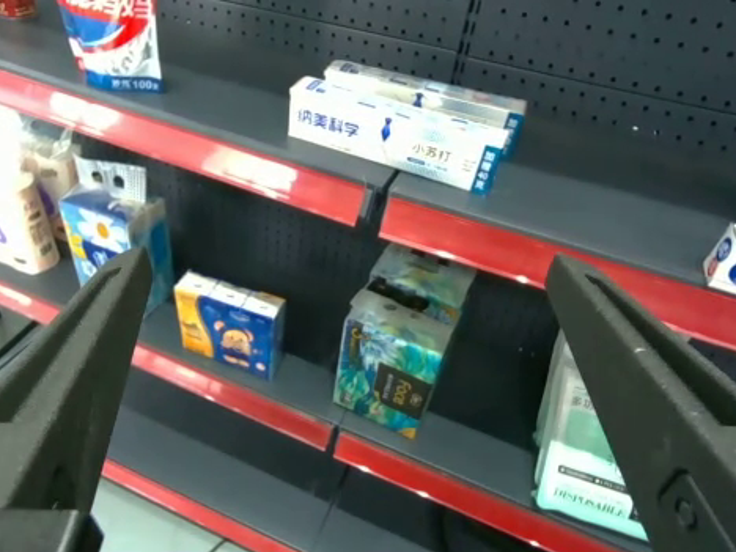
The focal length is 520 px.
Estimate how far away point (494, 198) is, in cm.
50.4
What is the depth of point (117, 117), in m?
0.57
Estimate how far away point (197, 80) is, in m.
0.65
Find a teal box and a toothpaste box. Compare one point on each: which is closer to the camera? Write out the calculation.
Teal box: pixel (114, 225), depth ≈ 76.5 cm
Toothpaste box: pixel (417, 140), depth ≈ 50.3 cm
Comparison: 50.3 < 76.5
Closer: toothpaste box
